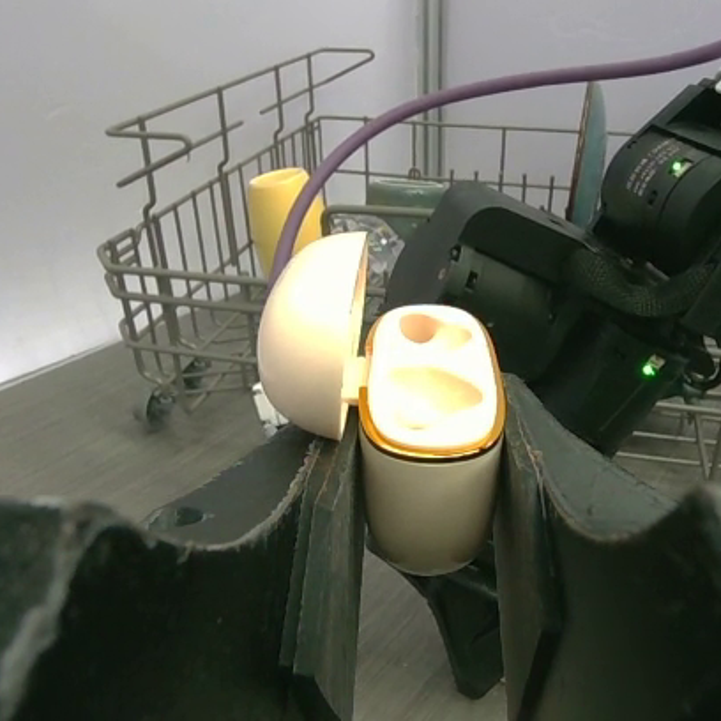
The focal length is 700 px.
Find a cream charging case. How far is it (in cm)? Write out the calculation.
Position in the image: (426, 393)
Endpoints: (297, 253), (490, 523)
Apparent span = √((490 − 297)² + (523 − 253)²) = 332 px
True span ≈ 5.1 cm
Distance from the camera = focal length × true span ÷ apparent span = 700 × 5.1 ÷ 332 = 10.8 cm
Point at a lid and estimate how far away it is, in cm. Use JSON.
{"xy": [308, 345], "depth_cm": 9.5}
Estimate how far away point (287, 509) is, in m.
0.075
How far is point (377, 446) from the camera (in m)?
0.099
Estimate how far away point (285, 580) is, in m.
0.063
